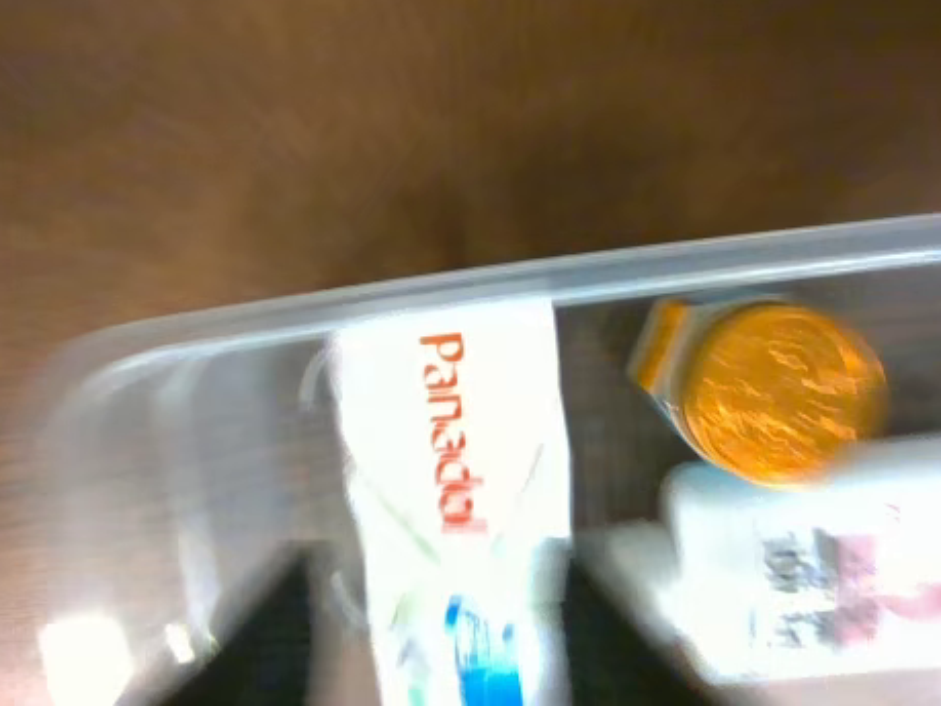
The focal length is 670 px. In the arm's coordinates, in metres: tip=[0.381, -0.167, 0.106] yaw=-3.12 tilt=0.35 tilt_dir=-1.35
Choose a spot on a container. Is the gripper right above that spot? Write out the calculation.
Container: at (183, 452)
Where the gripper would land: (458, 454)
Error right in the image ≈ -0.091 m
Error up in the image ≈ -0.017 m
Image right, in the arm's axes = (cos(yaw), sin(yaw)) = (cos(-3.12), sin(-3.12)) = (-1.000, -0.022)
Image up, in the arm's axes = (-sin(yaw), cos(yaw)) = (0.022, -1.000)
Move = error right × image right + error up × image up = -0.091 × (-1.000, -0.022) + (-0.017) × (0.022, -1.000) = (0.091, 0.019) m
New position = tip + move = (0.381, -0.167) + (0.091, 0.019) = (0.472, -0.148) m
Distance to move = √(0.091² + 0.019²) = 0.093 m
Lined up (within 0.02 m)? 0.093 ≥ 0.02, so no
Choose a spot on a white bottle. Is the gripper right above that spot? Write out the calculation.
White bottle: at (907, 569)
Where the gripper would land: (458, 454)
Error right in the image ≈ 0.115 m
Error up in the image ≈ -0.032 m
Image right, in the arm's axes = (cos(yaw), sin(yaw)) = (cos(-3.12), sin(-3.12)) = (-1.000, -0.022)
Image up, in the arm's axes = (-sin(yaw), cos(yaw)) = (0.022, -1.000)
Move = error right × image right + error up × image up = 0.115 × (-1.000, -0.022) + (-0.032) × (0.022, -1.000) = (-0.116, 0.029) m
New position = tip + move = (0.381, -0.167) + (-0.116, 0.029) = (0.265, -0.138) m
Distance to move = √((-0.116)² + 0.029²) = 0.120 m
Lined up (within 0.02 m)? 0.120 ≥ 0.02, so no
